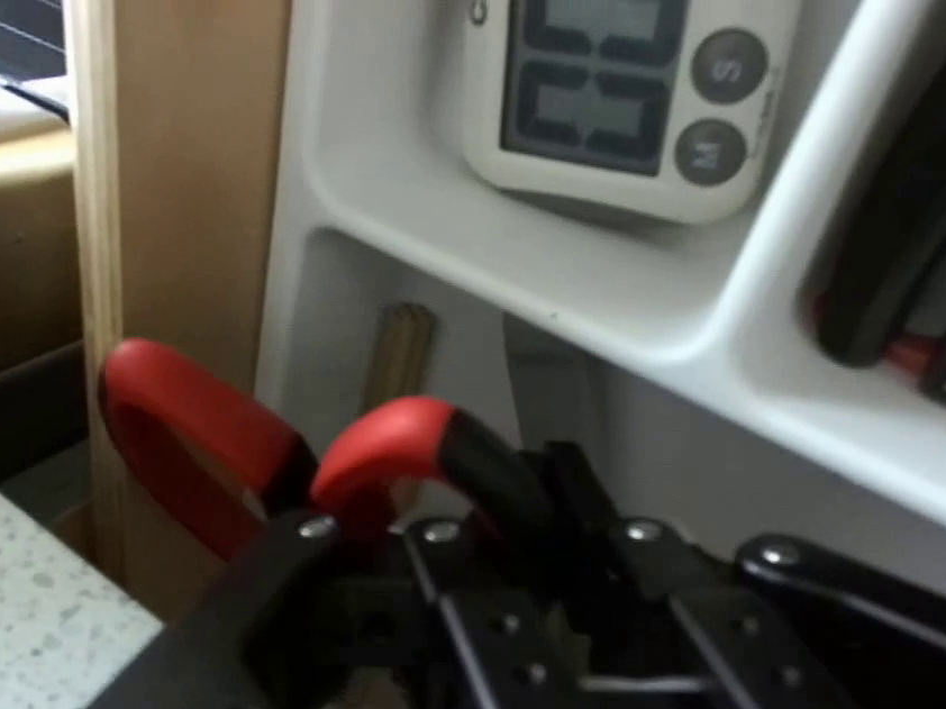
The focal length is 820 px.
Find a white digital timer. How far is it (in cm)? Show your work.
Position in the image: (622, 88)
Endpoints: (464, 111), (773, 111)
Size in the image = 773 - 464 = 309 px
Real size ≈ 6.1 cm
Distance = focal length × real size / size in the image = 820 × 6.1 / 309 = 16.2 cm
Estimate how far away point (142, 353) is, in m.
0.157
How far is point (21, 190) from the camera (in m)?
0.181
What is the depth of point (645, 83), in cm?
15.6
